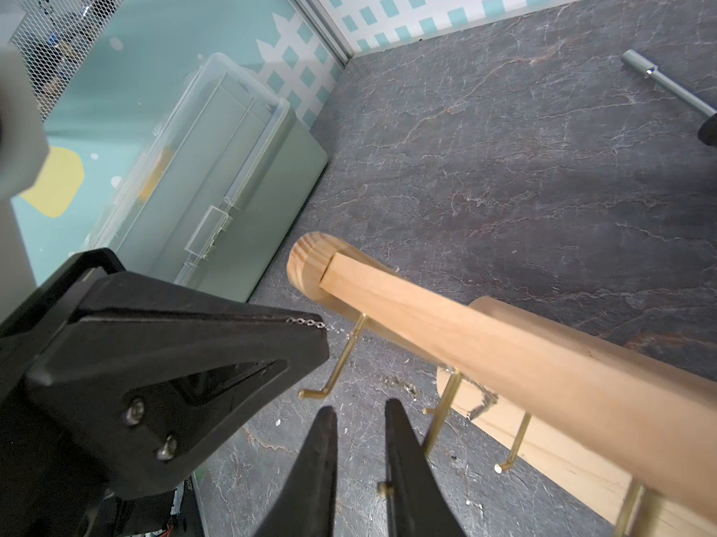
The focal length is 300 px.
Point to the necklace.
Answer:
[308,322]

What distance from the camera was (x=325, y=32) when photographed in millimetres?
646

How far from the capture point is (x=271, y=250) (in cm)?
50.7

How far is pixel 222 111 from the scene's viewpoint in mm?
412

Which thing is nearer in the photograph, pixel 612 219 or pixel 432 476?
pixel 432 476

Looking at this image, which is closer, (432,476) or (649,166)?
(432,476)

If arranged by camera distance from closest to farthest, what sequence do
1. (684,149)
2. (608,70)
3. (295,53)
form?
(684,149) → (608,70) → (295,53)

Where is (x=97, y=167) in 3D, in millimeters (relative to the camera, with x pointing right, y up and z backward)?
(-445, 161, -506)

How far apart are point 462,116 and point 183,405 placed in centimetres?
39.1

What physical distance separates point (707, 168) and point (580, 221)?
77mm

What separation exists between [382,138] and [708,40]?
1.074ft

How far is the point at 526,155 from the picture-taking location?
0.295 m

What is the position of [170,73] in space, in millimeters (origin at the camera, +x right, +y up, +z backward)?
(-334, 325, -526)

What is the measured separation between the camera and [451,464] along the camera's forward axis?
238 millimetres

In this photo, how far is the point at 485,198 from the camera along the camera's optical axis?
1.006 ft

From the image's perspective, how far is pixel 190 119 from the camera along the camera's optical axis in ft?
1.305

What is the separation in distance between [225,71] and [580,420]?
0.492 m

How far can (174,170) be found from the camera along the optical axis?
0.405m
